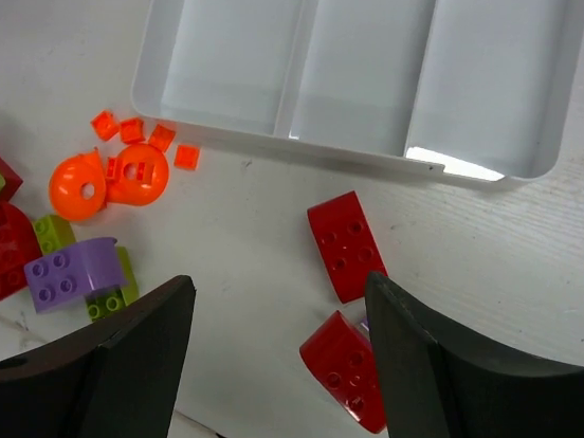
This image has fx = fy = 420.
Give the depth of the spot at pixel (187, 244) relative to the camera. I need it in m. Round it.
Around 0.30 metres

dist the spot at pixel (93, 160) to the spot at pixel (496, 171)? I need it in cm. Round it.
Around 28 centimetres

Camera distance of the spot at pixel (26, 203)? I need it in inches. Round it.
Around 13 inches

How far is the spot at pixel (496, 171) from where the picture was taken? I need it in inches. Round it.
Around 10 inches

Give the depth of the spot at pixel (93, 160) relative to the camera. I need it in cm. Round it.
Around 31 centimetres

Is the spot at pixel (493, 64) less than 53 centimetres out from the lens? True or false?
True

